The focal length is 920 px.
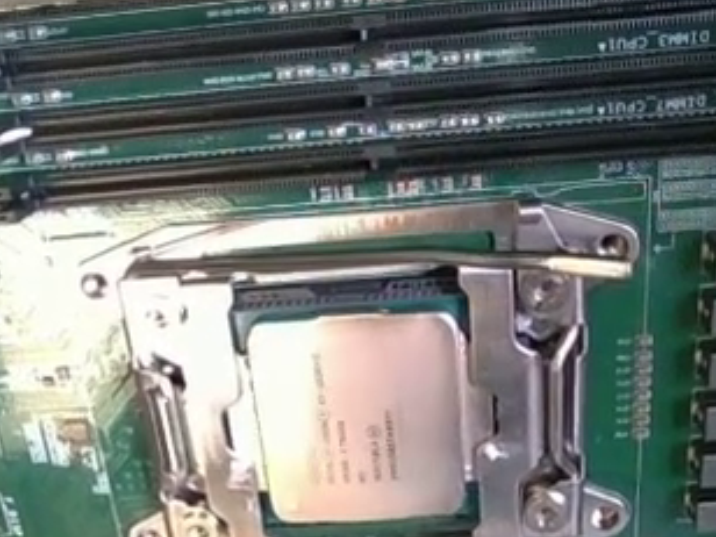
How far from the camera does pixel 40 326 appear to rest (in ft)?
0.578

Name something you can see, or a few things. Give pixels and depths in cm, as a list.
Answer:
- cpu (361,419): 17.0 cm

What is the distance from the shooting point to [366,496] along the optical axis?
0.573 ft

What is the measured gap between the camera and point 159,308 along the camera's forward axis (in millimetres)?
169

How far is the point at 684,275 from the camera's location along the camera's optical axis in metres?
0.168

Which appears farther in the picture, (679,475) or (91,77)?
(679,475)

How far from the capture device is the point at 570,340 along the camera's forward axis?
0.168m

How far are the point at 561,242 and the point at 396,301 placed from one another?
0.031 m

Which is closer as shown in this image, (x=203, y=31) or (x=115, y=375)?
(x=203, y=31)

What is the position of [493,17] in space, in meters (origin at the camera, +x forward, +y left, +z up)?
(0.155, -0.022, 0.040)

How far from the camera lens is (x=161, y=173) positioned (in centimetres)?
16.3

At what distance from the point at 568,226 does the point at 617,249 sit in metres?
0.011

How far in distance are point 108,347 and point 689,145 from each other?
0.112 meters

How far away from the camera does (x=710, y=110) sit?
158 mm

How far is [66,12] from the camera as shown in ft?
0.515

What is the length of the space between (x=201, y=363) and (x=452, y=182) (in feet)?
0.186

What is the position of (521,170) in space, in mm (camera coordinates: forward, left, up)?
(163, -28, 17)
